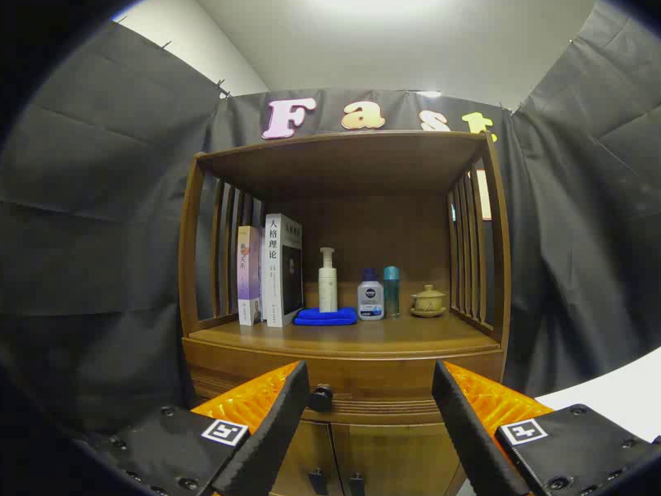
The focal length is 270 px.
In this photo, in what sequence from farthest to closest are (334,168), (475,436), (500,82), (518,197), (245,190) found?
(500,82), (518,197), (245,190), (334,168), (475,436)

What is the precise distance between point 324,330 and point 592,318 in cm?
96.2

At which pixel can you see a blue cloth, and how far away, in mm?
[327,316], 573 mm

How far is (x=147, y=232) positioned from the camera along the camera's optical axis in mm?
877

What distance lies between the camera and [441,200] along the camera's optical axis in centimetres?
71.8

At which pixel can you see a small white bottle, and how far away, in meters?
[370, 295], 0.615 meters

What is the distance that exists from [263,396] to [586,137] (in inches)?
57.96

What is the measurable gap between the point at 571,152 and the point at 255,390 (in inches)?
59.33

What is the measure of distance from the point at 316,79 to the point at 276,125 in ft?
5.76

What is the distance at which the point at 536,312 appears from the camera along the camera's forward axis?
92.4cm

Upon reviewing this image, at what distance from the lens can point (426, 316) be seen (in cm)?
59.8

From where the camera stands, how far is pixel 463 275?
562mm

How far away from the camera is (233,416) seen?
81mm

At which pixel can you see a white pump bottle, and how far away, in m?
(328,279), 0.644 m

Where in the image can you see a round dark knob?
(320, 398)

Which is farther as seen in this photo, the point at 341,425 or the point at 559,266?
the point at 559,266

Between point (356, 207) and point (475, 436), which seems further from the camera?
point (356, 207)

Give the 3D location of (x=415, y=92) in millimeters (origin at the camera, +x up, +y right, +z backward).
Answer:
(1320, 556, -1577)

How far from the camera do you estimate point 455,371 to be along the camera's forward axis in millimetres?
114

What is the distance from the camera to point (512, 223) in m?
1.16

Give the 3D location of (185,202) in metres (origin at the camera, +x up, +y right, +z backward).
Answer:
(0.099, -0.282, -0.456)

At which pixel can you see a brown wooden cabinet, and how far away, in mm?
[346,346], 403 mm

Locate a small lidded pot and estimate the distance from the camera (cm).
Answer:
[427,300], 59.8 cm
